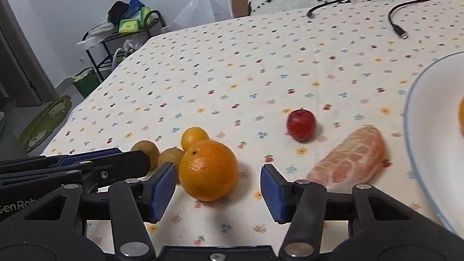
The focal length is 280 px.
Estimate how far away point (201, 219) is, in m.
0.18
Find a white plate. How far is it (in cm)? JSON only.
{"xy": [452, 168], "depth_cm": 13.6}
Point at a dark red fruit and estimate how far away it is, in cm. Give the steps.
Pixel: (302, 120)
Edges: (297, 140), (304, 109)
Span in the image = √((304 − 297)² + (140 − 109)²) = 32 px
Actual span ≈ 2.5 cm
Depth = focal length × actual span / span in the image = 280 × 2.5 / 32 = 21.9 cm
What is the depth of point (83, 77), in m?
2.02
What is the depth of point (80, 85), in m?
2.01
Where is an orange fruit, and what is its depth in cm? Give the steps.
Pixel: (208, 169)
Edges: (208, 140), (208, 201)
Span in the image = 201 − 140 = 61 px
Actual span ≈ 4.3 cm
Depth = focal length × actual span / span in the image = 280 × 4.3 / 61 = 19.7 cm
